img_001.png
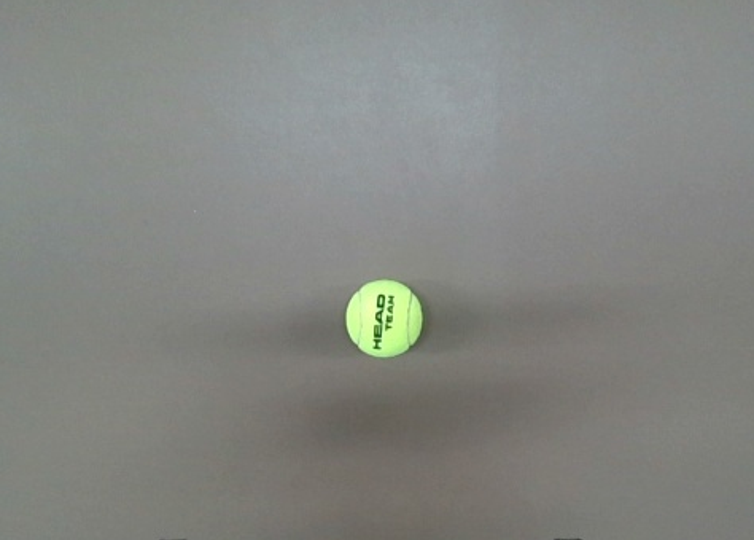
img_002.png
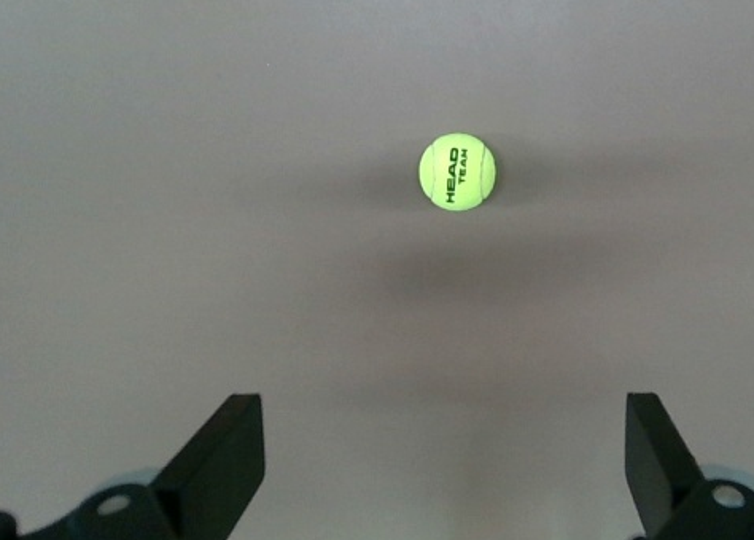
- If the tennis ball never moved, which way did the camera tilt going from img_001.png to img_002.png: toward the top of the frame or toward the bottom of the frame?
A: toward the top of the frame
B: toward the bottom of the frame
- B
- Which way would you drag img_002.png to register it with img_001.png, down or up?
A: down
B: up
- A
